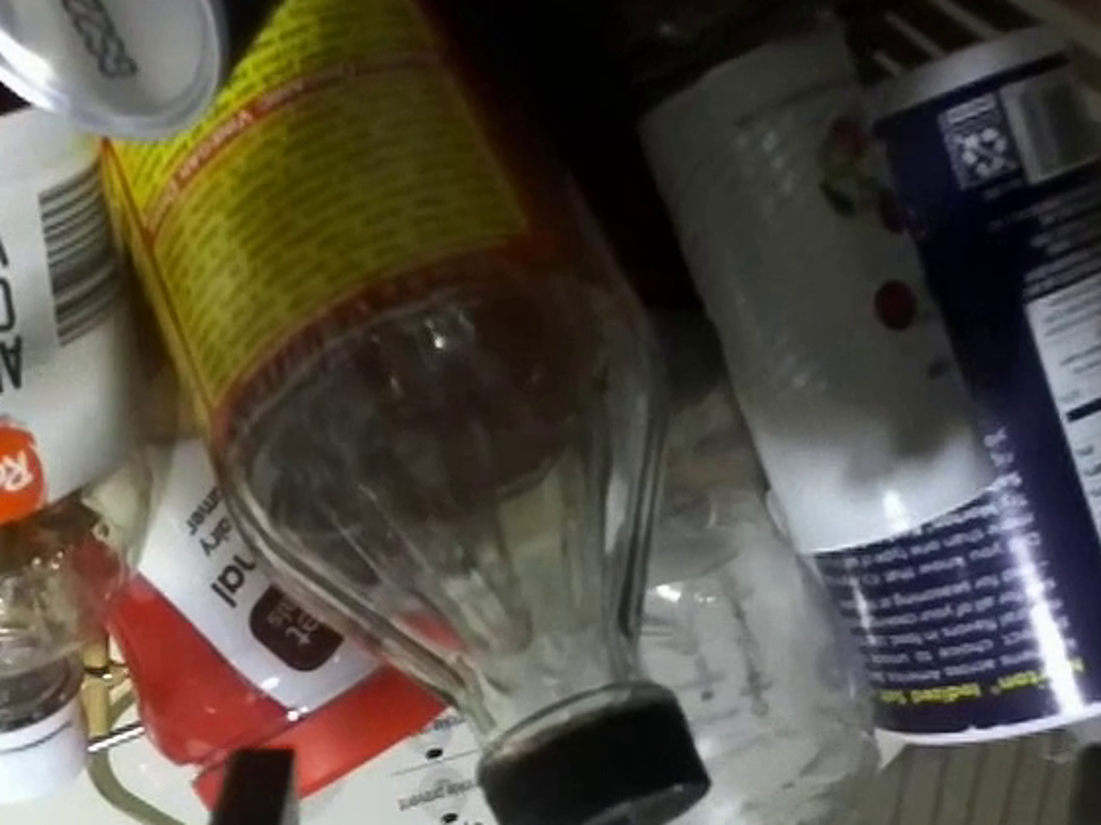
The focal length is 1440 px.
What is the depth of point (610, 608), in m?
0.204
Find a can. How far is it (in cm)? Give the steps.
Pixel: (1043, 610)
Edge pixels: (879, 93), (1070, 719)
Span in pixels = sqrt((1070 - 879)^2 + (719 - 93)^2) = 654 px
Physical span: about 13.5 cm
Distance from the camera = focal length * physical span / span in pixels = 1440 * 13.5 / 654 = 29.7 cm
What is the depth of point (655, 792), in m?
0.193
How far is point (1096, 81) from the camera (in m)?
0.319
